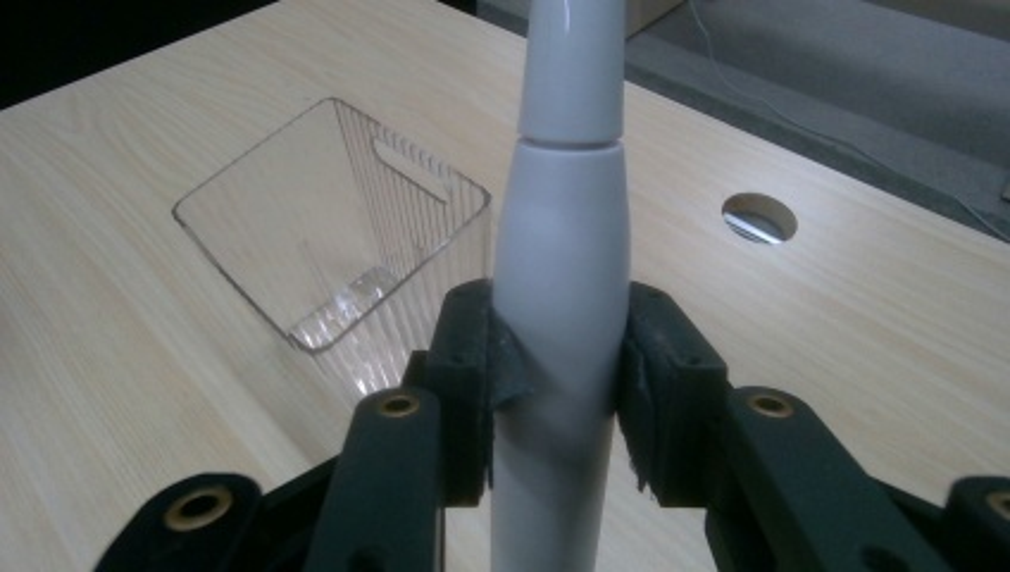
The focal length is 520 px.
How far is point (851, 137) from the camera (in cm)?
130.1
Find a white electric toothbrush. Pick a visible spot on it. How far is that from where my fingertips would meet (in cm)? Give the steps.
Where the fingertips would meet: at (545, 315), depth: about 11.2 cm
White electric toothbrush: at (558, 291), depth: about 8.2 cm
Forward = object depth - fingertip depth = 8.2 - 11.2 = -3.0 cm
Right of the fingertips: about 0.0 cm
Down from the fingertips: about -0.6 cm
Total distance = sqrt(forward^2 + right^2 + down^2) = sqrt((-3.0)^2 + 0.0^2 + (-0.6)^2) = 3.1 cm
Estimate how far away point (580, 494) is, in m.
0.094
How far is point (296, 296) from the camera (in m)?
0.293
